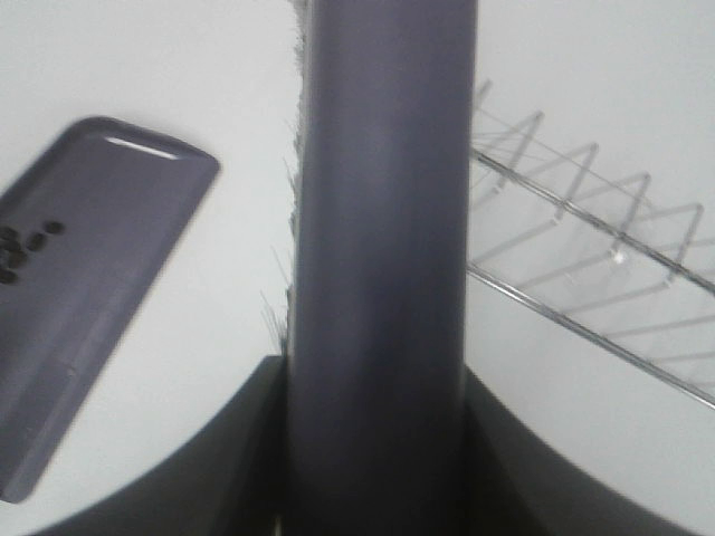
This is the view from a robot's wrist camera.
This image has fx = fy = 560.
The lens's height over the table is 14.0 inches.
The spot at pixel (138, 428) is 0.0 inches above the table.
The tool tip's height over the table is 9.2 inches.
